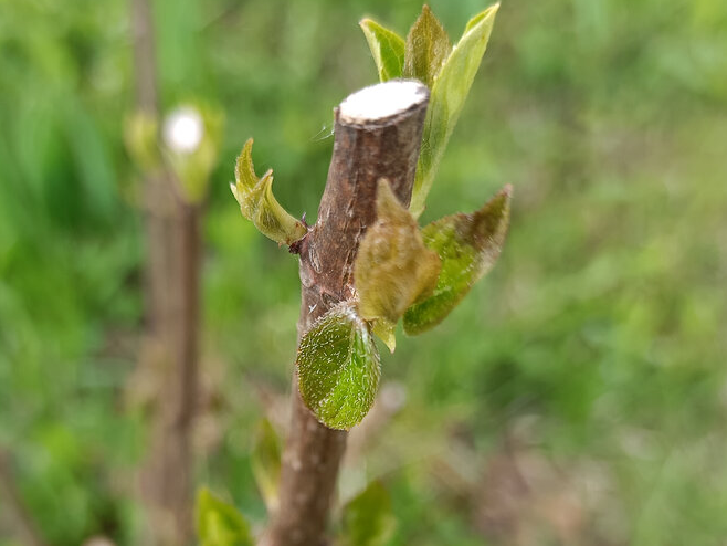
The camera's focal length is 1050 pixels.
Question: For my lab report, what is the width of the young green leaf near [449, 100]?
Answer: Approximately 0.7 centimetres

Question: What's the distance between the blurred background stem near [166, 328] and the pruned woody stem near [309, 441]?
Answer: Approximately 14.6 centimetres

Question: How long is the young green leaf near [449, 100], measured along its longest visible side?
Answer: Approximately 2.5 centimetres

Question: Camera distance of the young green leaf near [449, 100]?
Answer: Approximately 11.8 centimetres

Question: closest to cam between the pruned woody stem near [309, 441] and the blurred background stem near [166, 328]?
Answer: The pruned woody stem

